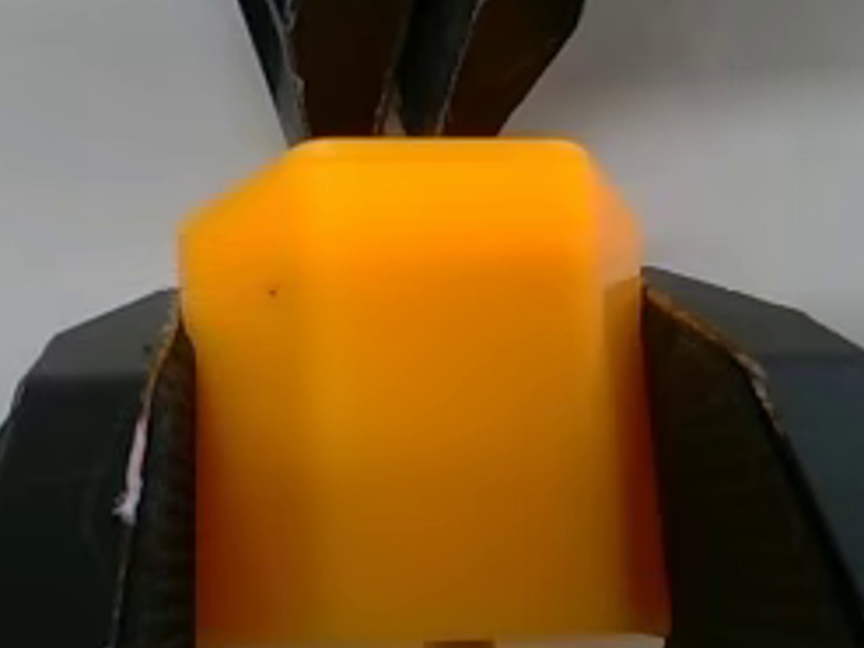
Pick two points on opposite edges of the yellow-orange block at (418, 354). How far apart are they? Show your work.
Actual size ≈ 3.0 cm
Edge pixels: (407, 140), (434, 647)
Size in the image = √((434 - 407)² + (647 - 140)²) = 508 px
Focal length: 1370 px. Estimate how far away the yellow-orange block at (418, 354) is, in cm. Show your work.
Depth = focal length · actual size / size in the image = 1370 · 3.0 / 508 = 8.1 cm
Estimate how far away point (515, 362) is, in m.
0.080
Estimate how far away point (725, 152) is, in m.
0.108
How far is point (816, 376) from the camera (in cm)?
7.5
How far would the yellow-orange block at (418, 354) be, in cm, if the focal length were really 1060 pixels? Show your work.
Depth = focal length · actual size / size in the image = 1060 · 3.0 / 508 = 6.3 cm
